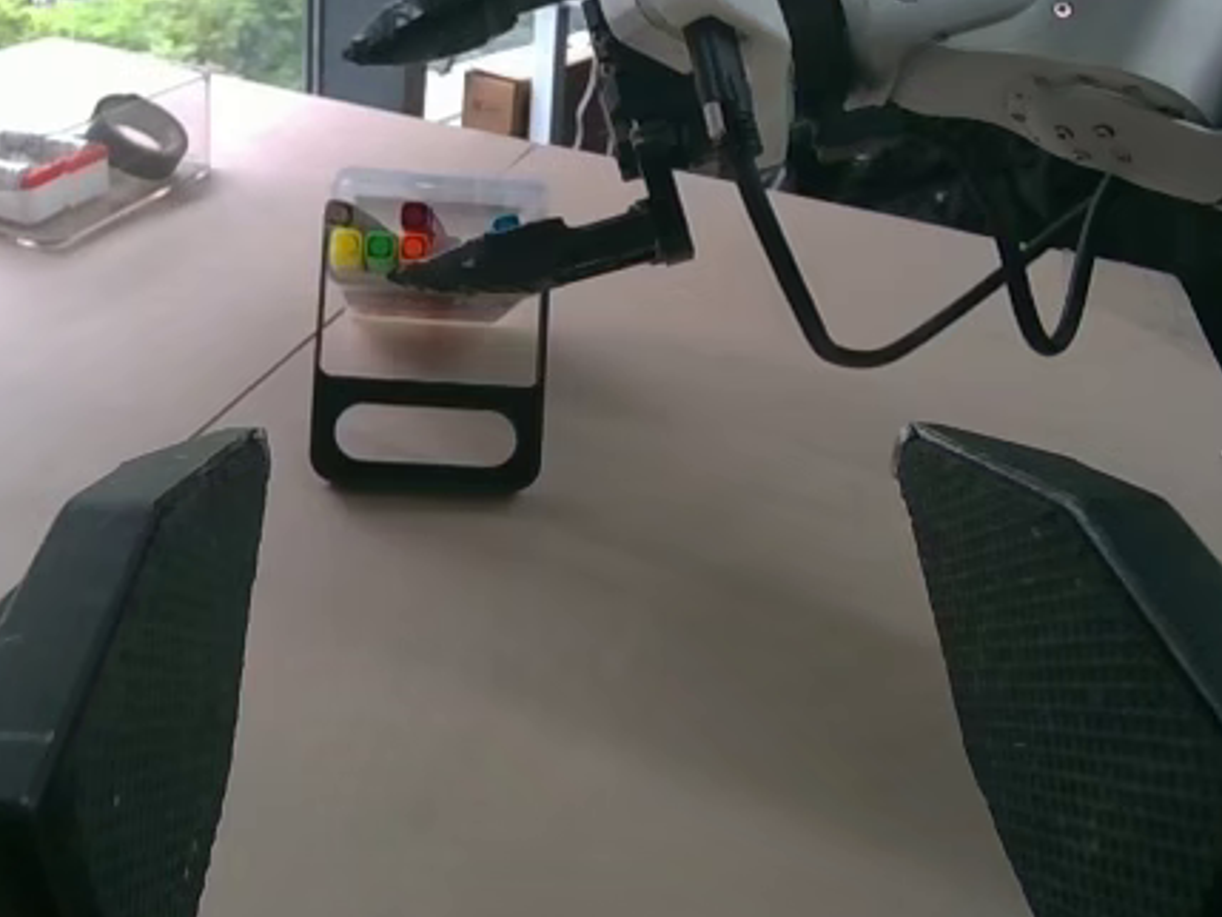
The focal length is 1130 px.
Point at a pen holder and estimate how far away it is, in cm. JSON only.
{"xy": [400, 354], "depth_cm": 39.4}
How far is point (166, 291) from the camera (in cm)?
47.6
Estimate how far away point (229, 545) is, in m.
0.088
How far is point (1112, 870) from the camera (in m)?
0.069
